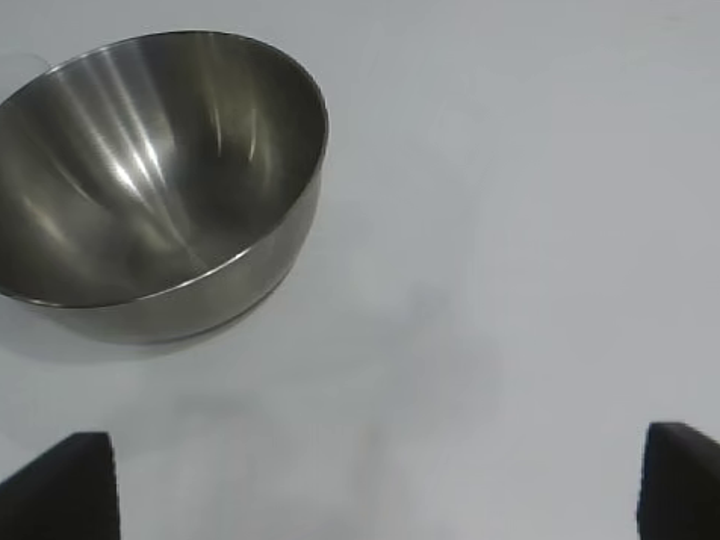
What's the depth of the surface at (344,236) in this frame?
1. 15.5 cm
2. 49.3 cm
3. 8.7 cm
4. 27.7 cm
2
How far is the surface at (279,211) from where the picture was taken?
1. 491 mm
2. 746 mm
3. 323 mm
1
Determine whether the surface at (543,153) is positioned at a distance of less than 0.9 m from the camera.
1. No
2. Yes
2
